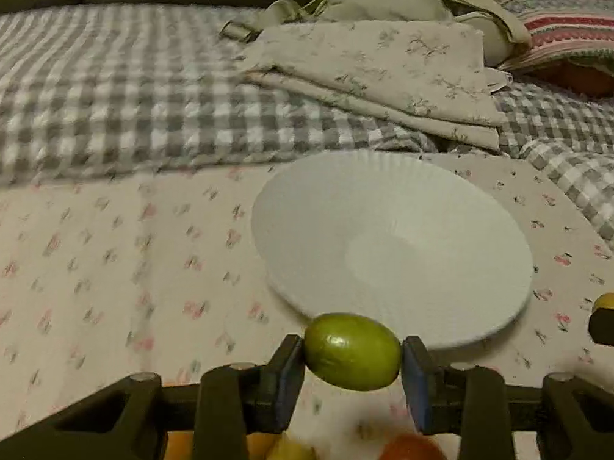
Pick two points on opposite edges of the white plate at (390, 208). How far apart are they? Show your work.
True size ≈ 20.9 cm
Opposite edges: (251, 210), (532, 281)
Apparent size = √((532 − 251)² + (281 − 210)²) = 290 px
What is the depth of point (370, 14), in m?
0.64
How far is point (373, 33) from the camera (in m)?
0.59
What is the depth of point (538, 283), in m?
0.36
